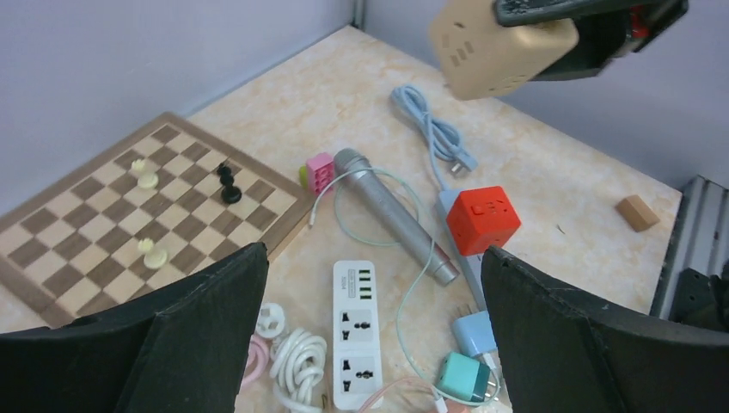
1. Getting the chessboard at (74, 271) to the white power strip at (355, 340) means moving it which way on screen, right or left?
right
2. Which direction must the cube at (481, 219) be moved, horizontally, to be centred in the photograph?
left
3. Tell me whether the cube at (481, 219) needs to go down or up in the image to reach the white power strip.
down
